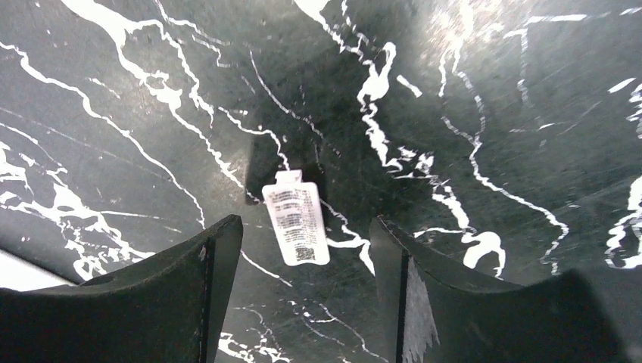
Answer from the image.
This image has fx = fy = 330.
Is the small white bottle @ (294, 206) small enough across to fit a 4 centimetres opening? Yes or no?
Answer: yes
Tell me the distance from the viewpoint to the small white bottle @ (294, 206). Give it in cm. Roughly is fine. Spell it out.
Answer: fifteen centimetres
